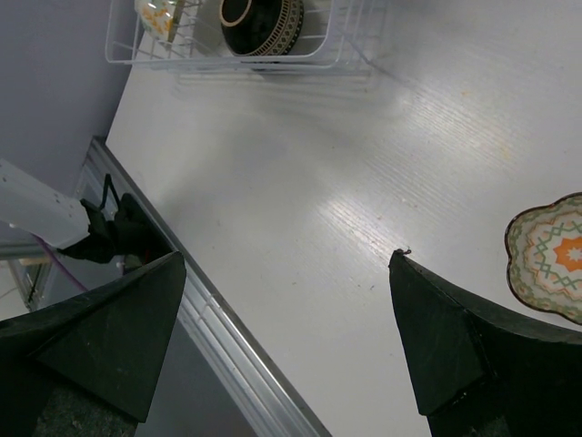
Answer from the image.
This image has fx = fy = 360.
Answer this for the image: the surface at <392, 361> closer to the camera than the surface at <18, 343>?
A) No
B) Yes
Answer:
A
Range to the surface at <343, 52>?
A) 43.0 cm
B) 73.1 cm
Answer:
A
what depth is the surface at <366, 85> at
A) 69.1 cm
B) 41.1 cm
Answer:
B
